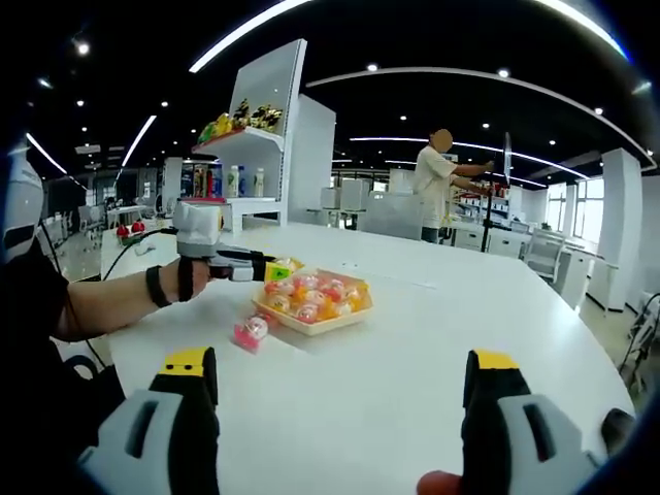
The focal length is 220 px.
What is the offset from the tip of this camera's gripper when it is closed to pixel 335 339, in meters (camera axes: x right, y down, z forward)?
(-0.016, 0.077, 0.169)

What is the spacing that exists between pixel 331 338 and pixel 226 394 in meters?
0.170

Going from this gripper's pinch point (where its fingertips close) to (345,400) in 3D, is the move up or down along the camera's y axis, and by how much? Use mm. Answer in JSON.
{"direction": "down", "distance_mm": 104}

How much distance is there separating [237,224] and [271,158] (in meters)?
0.468

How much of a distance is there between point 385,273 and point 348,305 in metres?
0.279

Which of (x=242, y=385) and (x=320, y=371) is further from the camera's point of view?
(x=320, y=371)

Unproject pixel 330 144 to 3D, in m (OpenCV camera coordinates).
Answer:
(-0.149, -1.825, 3.513)

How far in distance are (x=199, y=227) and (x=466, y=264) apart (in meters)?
0.807

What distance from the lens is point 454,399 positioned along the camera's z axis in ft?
0.577

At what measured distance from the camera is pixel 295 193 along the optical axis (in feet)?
9.515

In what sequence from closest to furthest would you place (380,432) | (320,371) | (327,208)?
(380,432)
(320,371)
(327,208)

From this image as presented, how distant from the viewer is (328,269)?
1.936 feet

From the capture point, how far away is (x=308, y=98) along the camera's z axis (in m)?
2.787

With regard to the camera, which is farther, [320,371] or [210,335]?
[210,335]

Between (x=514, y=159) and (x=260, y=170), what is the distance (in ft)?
18.859

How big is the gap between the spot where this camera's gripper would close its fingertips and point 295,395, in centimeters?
13.1

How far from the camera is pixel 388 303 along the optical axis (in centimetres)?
41.8

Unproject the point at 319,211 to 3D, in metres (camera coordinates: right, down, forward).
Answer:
(-0.272, -0.508, 2.953)

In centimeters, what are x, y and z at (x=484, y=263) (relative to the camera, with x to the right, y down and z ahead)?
(58.6, 5.9, 73.8)

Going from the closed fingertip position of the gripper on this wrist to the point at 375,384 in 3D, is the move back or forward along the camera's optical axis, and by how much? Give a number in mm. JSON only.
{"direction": "forward", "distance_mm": 85}

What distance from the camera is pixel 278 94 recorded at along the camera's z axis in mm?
1094

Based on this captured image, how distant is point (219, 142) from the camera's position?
103.5 centimetres

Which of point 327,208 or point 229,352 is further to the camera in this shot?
point 327,208

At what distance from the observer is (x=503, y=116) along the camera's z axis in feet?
8.072

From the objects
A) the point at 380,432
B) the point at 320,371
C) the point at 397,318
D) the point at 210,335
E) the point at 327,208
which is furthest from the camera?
the point at 327,208

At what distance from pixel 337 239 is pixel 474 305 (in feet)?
2.180

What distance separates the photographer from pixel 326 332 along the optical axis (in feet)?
1.026
